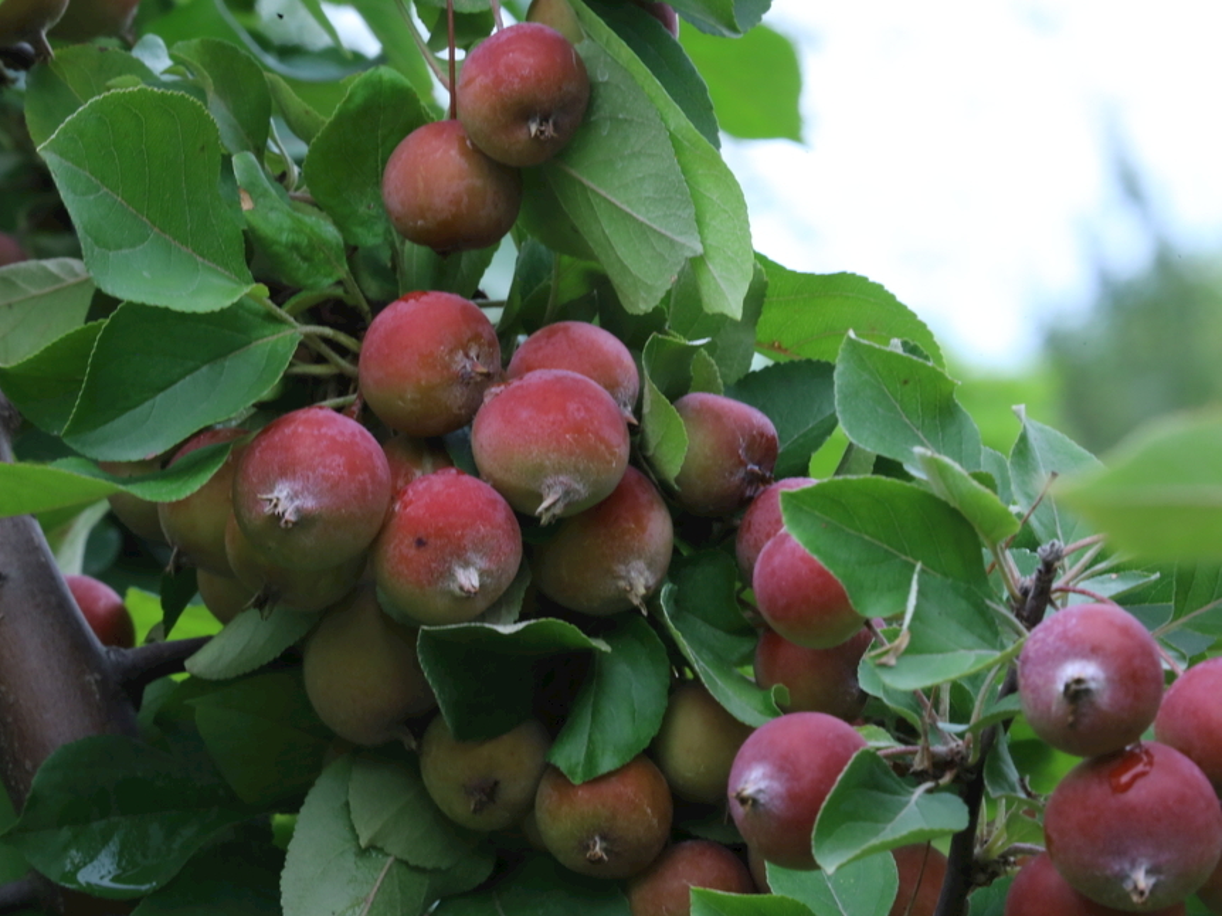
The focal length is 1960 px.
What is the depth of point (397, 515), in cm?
48.4
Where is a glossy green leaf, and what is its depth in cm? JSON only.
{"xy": [119, 814], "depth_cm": 55.5}
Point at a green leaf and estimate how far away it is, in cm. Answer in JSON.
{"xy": [624, 180], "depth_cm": 50.5}
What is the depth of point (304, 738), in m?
0.55
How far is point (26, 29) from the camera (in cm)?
59.7
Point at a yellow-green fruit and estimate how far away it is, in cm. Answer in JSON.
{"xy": [365, 672], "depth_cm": 50.0}
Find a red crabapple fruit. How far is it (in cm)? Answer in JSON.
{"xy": [311, 489], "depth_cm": 46.9}
